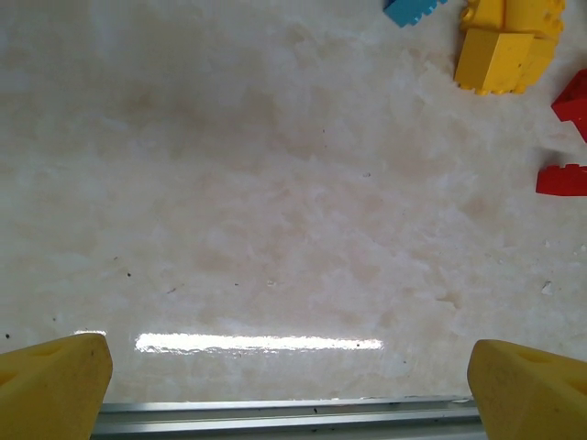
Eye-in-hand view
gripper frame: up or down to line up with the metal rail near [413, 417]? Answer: Down.
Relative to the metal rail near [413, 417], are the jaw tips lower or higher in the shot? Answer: Higher.
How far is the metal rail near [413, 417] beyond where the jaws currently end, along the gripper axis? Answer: 5.1 in.
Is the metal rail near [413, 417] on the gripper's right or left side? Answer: Right.
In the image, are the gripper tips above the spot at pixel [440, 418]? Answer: Yes.
